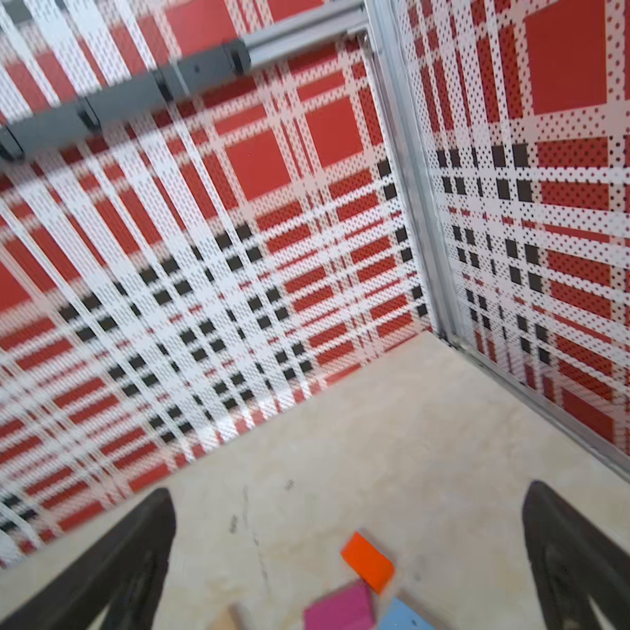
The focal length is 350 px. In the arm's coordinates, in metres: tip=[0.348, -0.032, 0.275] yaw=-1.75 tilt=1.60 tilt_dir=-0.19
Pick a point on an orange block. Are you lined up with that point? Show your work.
Orange block: at (360, 554)
Going straight down, the gripper lands: below the image
Error right in the image ~ -0.071 m
Error up in the image ~ 0.150 m
Image right, in the arm's axes = (cos(yaw), sin(yaw)) = (cos(-1.75), sin(-1.75)) = (-0.178, -0.984)
Image up, in the arm's axes = (-sin(yaw), cos(yaw)) = (0.984, -0.178)
Move = error right * image right + error up * image up = -0.071 * (-0.178, -0.984) + 0.150 * (0.984, -0.178) = (0.160, 0.043) m
Target = tip + move = (0.348, -0.032) + (0.160, 0.043) = (0.508, 0.011) m
Distance to move = sqrt(0.160**2 + 0.043**2) = 0.166 m
Lined up (within 0.02 m)? 0.166 >= 0.02, so no
